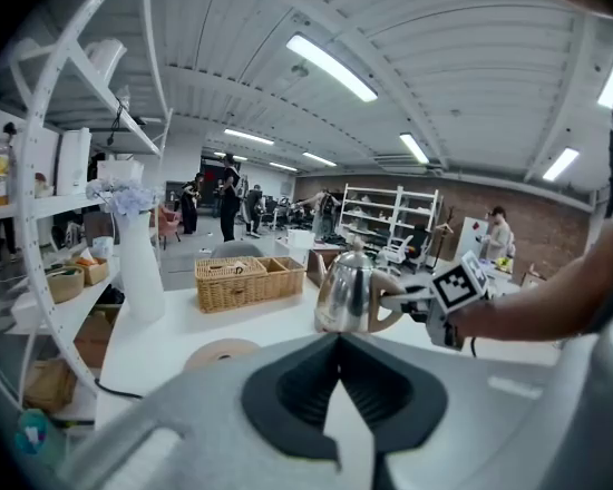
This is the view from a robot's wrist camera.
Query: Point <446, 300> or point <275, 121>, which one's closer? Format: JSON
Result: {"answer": "point <446, 300>"}
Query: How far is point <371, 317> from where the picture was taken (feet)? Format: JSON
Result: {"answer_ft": 1.1}
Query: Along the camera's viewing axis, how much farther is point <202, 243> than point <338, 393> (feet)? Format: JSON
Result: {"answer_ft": 10.1}
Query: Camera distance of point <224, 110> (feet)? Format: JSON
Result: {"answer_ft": 10.2}
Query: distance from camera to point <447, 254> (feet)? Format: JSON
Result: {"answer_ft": 10.7}
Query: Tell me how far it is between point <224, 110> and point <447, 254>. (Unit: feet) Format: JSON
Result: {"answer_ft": 20.4}
